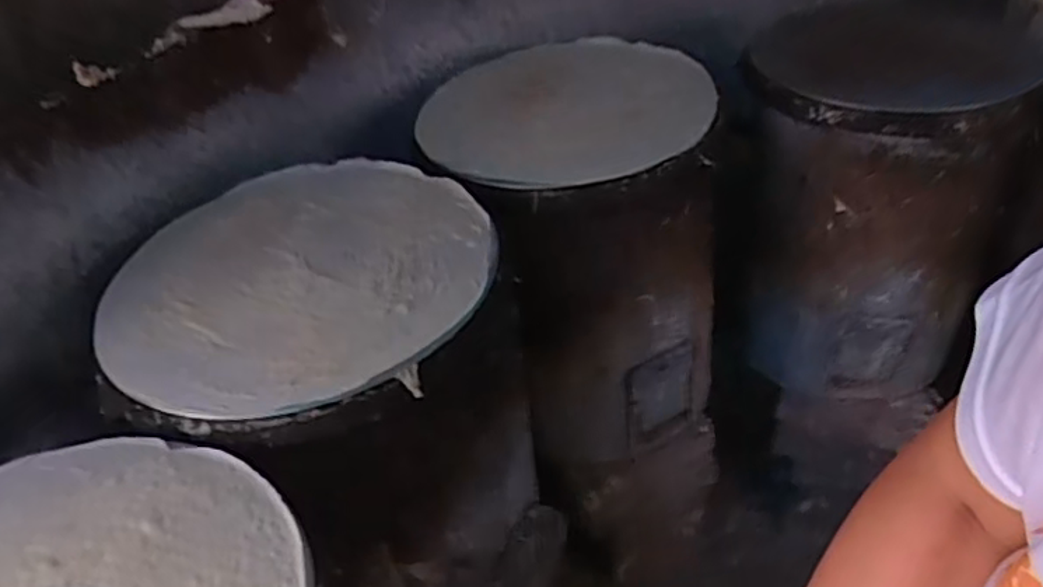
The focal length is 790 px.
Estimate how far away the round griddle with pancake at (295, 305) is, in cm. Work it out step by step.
Opposite edges: (95, 356), (492, 224)
Real span ~ 40.5 cm
Apparent span = sqrt((492 - 95)**2 + (356 - 224)**2) = 418 px
Distance = focal length * real span / apparent span = 790 * 40.5 / 418 = 76.5 cm
